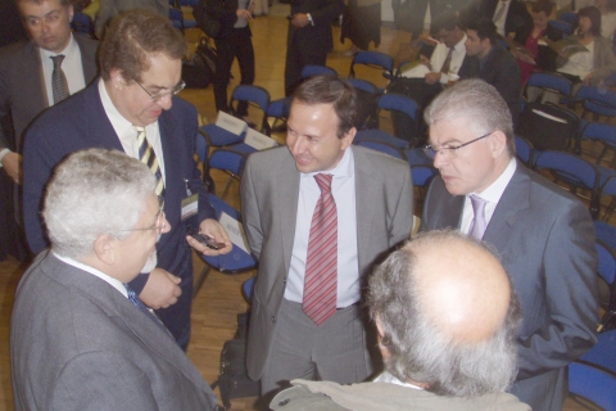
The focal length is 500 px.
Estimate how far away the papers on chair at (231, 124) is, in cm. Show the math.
Edge pixels: (217, 117), (245, 130)
Actual size ≈ 31.6 cm
Size in the image = sqrt((245 - 217)^2 + (130 - 117)^2) = 31 px
Depth = focal length * actual size / size in the image = 500 * 31.6 / 31 = 509.7 cm
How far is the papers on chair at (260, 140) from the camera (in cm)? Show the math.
Edge pixels: (246, 129), (277, 145)
Actual size ≈ 32.5 cm
Size in the image = sqrt((277 - 246)^2 + (145 - 129)^2) = 35 px
Depth = focal length * actual size / size in the image = 500 * 32.5 / 35 = 464.3 cm
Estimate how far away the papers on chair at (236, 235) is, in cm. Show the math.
Edge pixels: (223, 211), (249, 254)
Actual size ≈ 34.6 cm
Size in the image = sqrt((249 - 223)^2 + (254 - 211)^2) = 50 px
Depth = focal length * actual size / size in the image = 500 * 34.6 / 50 = 346.0 cm
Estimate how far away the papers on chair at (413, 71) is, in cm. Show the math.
Edge pixels: (402, 77), (426, 65)
Actual size ≈ 32.9 cm
Size in the image = sqrt((426 - 402)^2 + (77 - 65)^2) = 27 px
Depth = focal length * actual size / size in the image = 500 * 32.9 / 27 = 609.3 cm
